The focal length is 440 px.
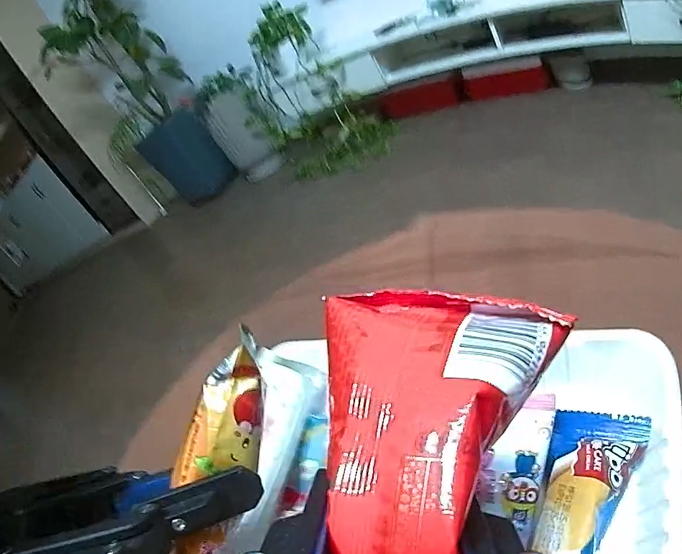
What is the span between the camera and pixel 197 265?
189.6cm

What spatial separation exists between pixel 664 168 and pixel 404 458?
131.0 centimetres

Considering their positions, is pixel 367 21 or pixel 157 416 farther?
pixel 367 21

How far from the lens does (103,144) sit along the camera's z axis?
252.3 centimetres

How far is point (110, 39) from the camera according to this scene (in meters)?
1.97

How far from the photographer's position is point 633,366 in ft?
0.64

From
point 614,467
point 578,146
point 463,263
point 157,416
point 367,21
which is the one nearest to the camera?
point 614,467

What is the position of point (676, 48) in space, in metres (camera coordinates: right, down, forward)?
(1.176, -0.954, 1.134)

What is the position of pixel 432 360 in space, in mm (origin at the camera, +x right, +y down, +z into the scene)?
(21, 19, 98)

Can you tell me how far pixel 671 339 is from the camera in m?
0.21

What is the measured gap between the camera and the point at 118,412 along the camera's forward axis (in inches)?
56.81

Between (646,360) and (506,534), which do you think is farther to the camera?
(646,360)

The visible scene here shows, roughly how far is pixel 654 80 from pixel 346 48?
1.27 meters

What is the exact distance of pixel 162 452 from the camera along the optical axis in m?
0.38

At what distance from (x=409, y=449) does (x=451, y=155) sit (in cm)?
152.9

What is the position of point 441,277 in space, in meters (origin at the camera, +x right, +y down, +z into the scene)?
(0.080, 0.000, 0.346)

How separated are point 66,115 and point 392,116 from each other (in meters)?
2.06

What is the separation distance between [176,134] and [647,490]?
238.1 cm

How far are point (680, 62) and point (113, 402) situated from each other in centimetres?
263.3

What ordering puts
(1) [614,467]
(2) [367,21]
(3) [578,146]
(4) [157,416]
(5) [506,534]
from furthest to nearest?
(2) [367,21] > (3) [578,146] > (4) [157,416] > (1) [614,467] > (5) [506,534]

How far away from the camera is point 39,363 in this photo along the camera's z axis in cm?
245.1

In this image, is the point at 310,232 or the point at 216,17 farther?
the point at 216,17

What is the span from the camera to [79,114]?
7.814 feet
